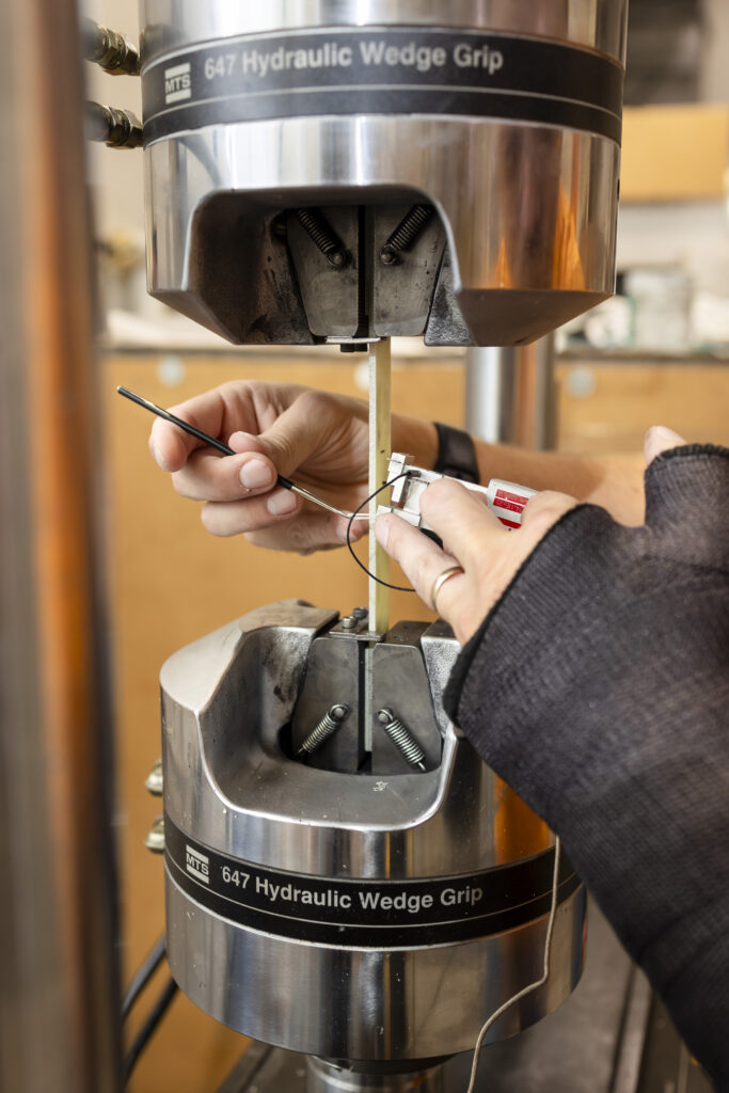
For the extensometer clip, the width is 3 cm.
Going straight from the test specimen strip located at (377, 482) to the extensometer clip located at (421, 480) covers 2 cm.
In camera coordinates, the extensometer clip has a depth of 70 cm.
